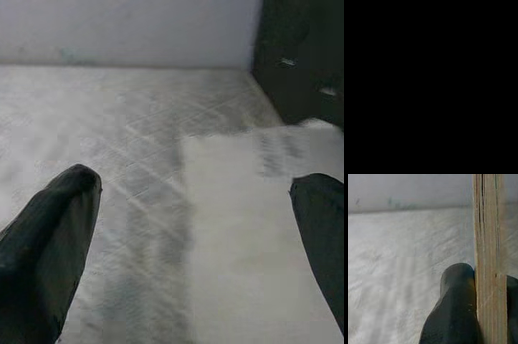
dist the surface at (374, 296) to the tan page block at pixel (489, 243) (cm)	66
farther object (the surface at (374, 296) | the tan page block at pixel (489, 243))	surface at (374, 296)
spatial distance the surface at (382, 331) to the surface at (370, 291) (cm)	18
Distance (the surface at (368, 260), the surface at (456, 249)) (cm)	34
